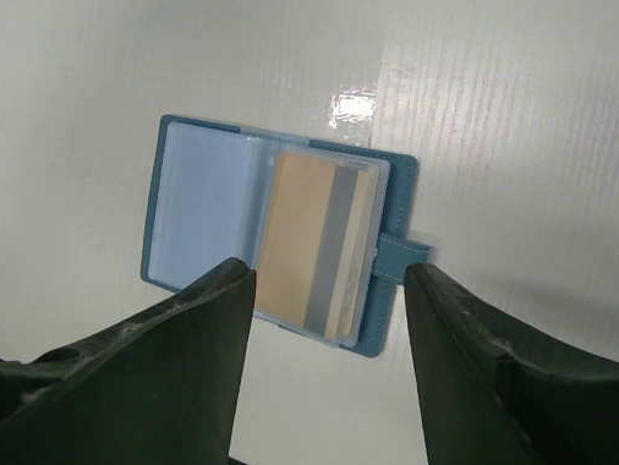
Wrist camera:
<question>How far does the spot at (69, 360) lie from the point of view of this shot, in inches? Format: JSON</question>
<answer>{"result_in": 2.8}</answer>
<question>Give me the range from the camera to the spot at (324, 428). I need it in inches. Format: JSON</question>
<answer>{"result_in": 10.4}</answer>
<question>Give me the range from the camera to the spot at (352, 27). I need it in inches. Format: JSON</question>
<answer>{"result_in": 9.4}</answer>
<question>How far is the spot at (233, 386) from where the picture was taken, in inches? Format: JSON</question>
<answer>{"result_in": 5.0}</answer>
